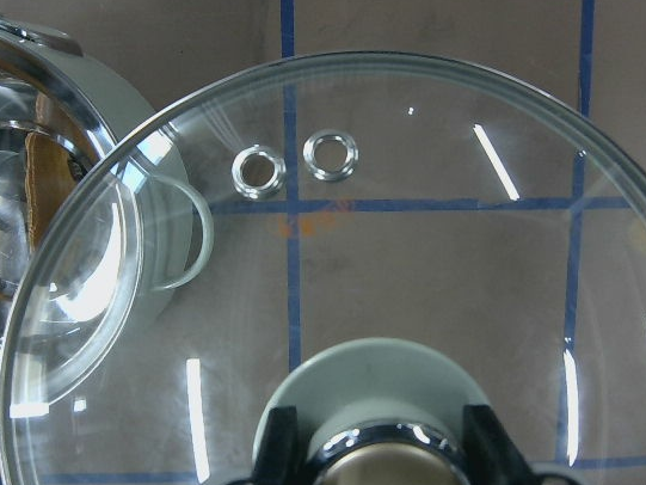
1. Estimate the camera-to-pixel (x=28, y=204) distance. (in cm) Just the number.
41.3
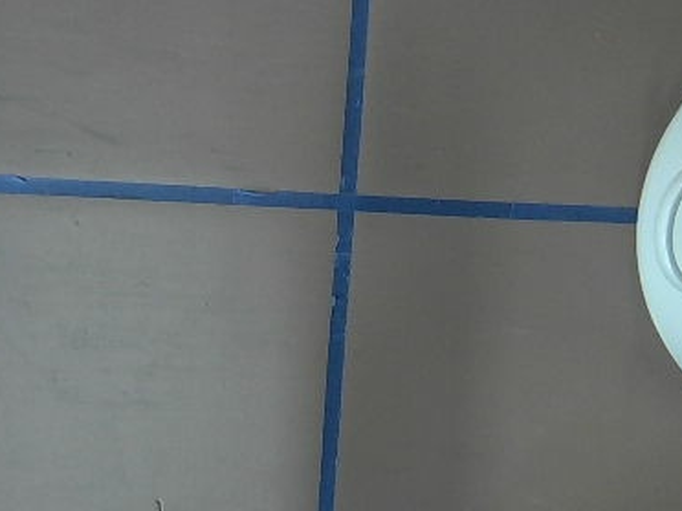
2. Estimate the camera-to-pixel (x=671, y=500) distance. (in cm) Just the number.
55.3
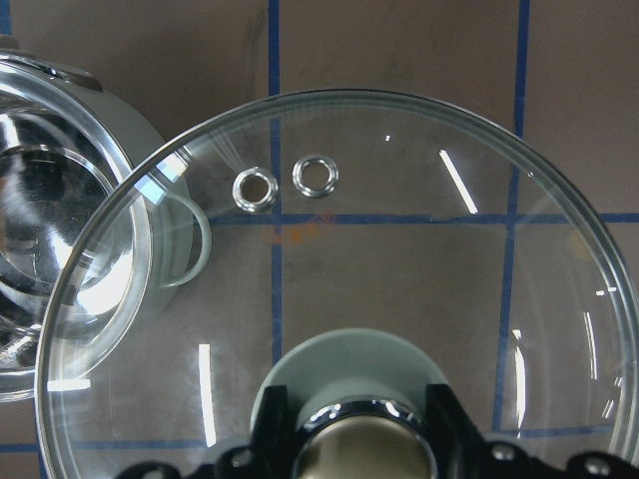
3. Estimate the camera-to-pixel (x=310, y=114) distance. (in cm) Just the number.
19.9
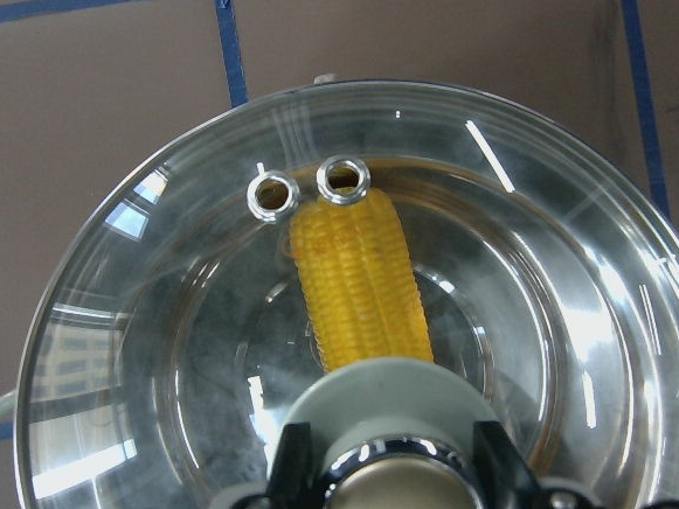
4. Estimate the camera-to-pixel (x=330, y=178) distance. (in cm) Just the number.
21.1
